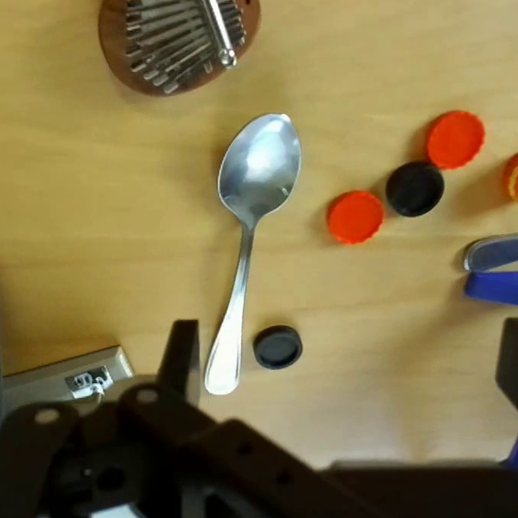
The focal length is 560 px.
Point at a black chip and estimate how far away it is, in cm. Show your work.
Position in the image: (278, 348)
Edges: (254, 355), (301, 339)
Apparent size = √((301 − 254)² + (355 − 339)²) = 50 px
Real size ≈ 3.2 cm
Distance from the camera = focal length × real size ÷ apparent size = 560 × 3.2 ÷ 50 = 35.8 cm
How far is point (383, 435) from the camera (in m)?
0.430
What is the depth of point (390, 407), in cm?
41.4
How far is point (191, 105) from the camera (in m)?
0.271
